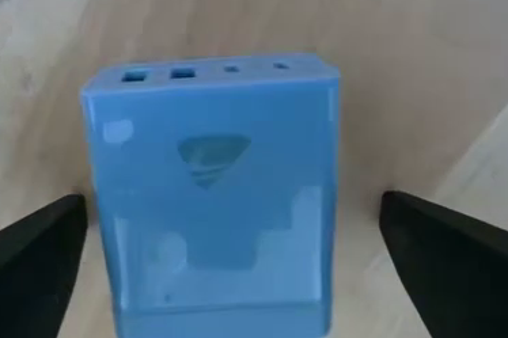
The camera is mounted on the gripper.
If I want the fingers aimed exactly at the light-blue block at (x=211, y=128), how do I shift them without going forward? left 0.6 centimetres; up 3.0 centimetres
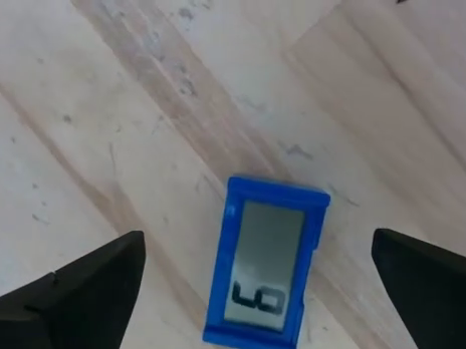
If I want the fingers aimed exactly at the grey display at (x=257, y=305), how do I shift them without going forward? right 0.1 centimetres; down 2.6 centimetres
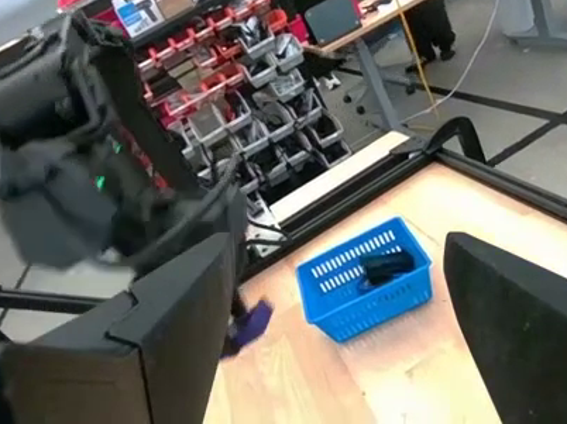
If I want the fingers aimed exactly at the basket at (x=346, y=310), how do I shift them without going forward? right 4.7 centimetres; down 26.4 centimetres
